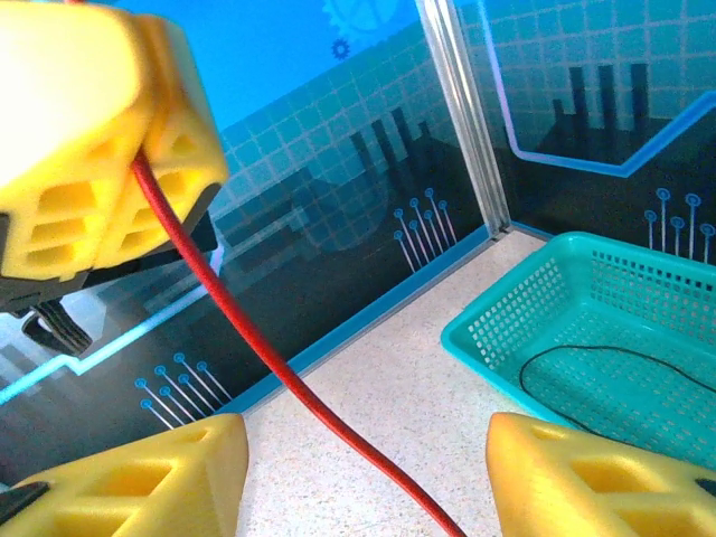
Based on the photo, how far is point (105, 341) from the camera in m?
0.674

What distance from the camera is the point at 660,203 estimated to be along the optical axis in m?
0.578

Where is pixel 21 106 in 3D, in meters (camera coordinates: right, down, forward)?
(-0.049, -0.024, 0.063)

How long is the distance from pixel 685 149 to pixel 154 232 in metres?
0.609

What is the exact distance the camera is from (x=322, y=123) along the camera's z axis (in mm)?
702

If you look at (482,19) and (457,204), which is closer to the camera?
(482,19)

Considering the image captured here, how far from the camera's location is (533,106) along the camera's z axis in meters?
0.677

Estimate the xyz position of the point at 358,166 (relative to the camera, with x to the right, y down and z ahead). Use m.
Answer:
(-0.002, -0.184, 0.754)

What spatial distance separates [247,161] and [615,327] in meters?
0.577

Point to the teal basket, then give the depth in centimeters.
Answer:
(537,314), 61.3 centimeters

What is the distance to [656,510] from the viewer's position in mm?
58

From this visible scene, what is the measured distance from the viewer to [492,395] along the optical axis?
0.583 m

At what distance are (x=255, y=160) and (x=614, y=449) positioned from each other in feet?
2.200

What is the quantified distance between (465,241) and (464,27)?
0.395 metres

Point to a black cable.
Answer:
[593,348]

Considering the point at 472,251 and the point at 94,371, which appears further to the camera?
the point at 472,251

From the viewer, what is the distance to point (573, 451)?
72 millimetres

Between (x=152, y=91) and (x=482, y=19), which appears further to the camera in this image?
(x=482, y=19)

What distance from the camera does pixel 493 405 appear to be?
1.870 feet
